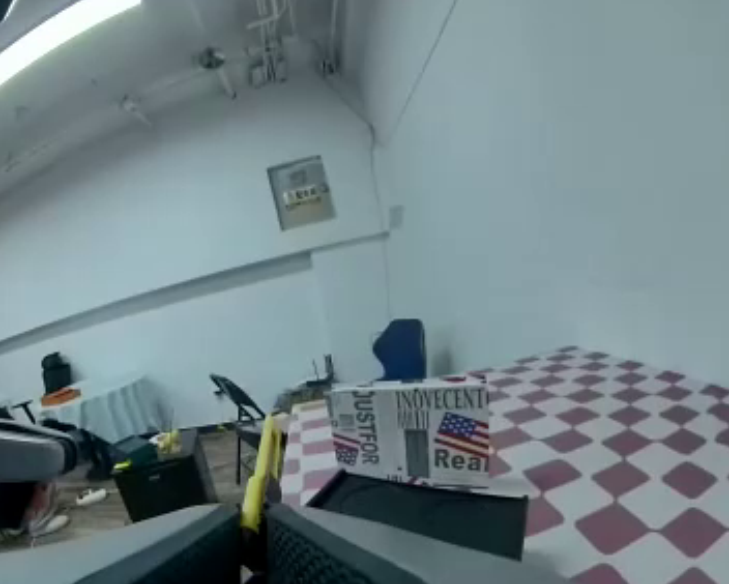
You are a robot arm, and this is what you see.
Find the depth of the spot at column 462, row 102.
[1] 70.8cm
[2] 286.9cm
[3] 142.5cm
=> [3]
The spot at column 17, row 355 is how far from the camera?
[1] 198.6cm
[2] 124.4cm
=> [1]
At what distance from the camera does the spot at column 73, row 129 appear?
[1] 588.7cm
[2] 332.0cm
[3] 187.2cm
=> [3]
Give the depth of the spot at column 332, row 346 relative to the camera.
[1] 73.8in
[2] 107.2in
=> [2]
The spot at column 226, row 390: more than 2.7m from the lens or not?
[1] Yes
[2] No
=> [2]
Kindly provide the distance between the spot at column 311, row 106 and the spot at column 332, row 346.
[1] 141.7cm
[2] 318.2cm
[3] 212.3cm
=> [3]
